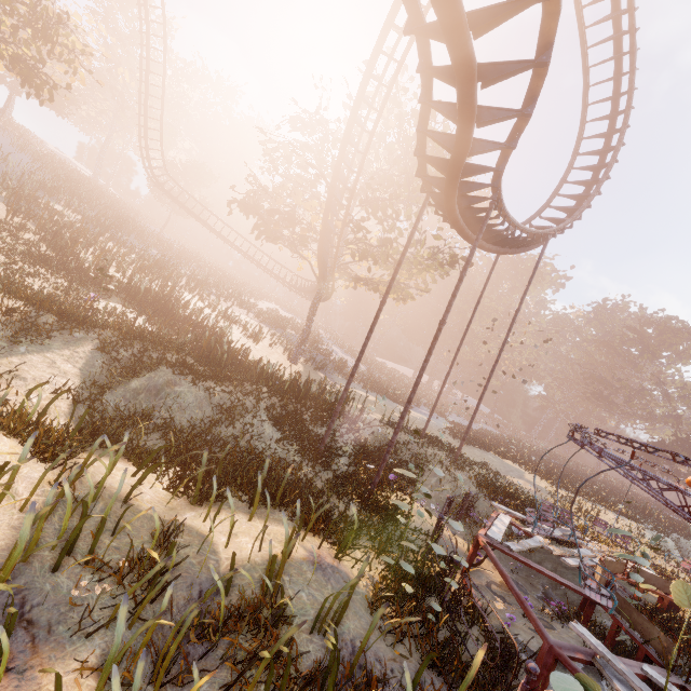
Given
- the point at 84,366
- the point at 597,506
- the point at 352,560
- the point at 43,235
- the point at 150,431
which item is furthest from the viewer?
the point at 597,506

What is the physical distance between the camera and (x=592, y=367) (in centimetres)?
6756

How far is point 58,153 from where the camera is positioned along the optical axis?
6109 cm

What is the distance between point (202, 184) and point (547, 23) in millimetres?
53206

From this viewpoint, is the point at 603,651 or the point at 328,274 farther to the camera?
the point at 328,274

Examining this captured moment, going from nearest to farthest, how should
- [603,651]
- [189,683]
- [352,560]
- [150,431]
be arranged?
[189,683], [603,651], [352,560], [150,431]

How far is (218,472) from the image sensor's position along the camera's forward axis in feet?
25.1

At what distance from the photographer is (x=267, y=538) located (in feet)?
20.7

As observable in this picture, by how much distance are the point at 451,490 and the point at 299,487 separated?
709cm

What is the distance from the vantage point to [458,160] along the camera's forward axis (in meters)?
7.67

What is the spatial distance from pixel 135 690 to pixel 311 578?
3.10 metres

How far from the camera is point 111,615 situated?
3.72 m

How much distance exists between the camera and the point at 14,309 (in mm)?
9008

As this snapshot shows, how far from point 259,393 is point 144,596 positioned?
25.4 feet

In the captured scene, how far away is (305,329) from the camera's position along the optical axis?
81.7ft

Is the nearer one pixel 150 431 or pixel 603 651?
pixel 603 651

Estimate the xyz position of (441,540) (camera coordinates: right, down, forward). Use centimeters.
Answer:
(268, 547, 970)

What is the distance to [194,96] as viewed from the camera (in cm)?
5528

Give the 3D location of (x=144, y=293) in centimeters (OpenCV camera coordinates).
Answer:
(-1088, -283, 1867)

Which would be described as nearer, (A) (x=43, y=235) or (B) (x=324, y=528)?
(B) (x=324, y=528)

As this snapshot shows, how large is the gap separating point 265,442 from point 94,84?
66494 millimetres

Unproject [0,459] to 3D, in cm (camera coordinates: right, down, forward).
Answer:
(-491, 162, 492)

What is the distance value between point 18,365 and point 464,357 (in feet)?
224
